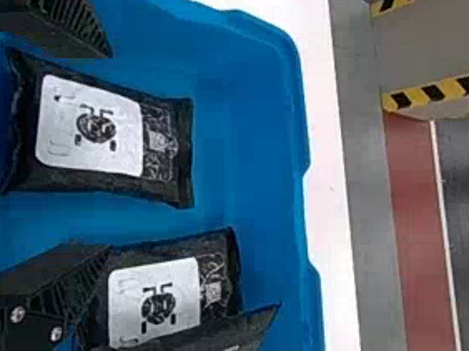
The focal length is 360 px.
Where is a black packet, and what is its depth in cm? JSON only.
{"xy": [103, 142], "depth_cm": 23.0}
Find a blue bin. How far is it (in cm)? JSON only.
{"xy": [202, 54], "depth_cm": 30.2}
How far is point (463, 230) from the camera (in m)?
3.200
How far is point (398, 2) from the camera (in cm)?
226.8
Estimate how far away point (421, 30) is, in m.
2.149
